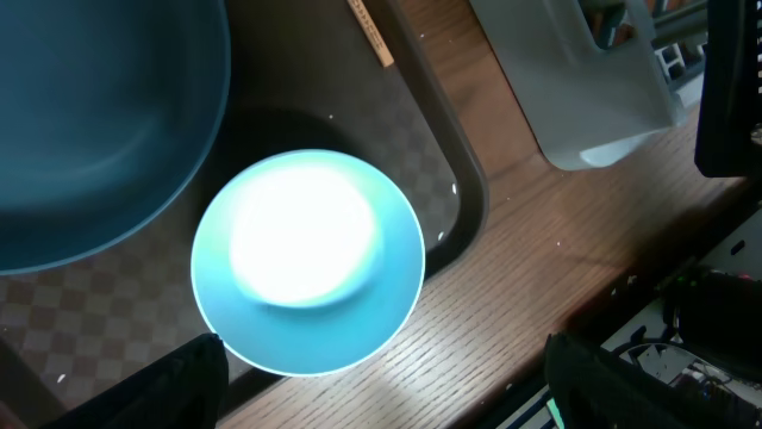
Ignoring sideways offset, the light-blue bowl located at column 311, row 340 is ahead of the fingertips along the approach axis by 10.2 centimeters.
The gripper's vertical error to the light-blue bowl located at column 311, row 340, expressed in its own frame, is 9.5 centimeters down.
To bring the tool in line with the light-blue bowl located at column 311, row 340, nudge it left.
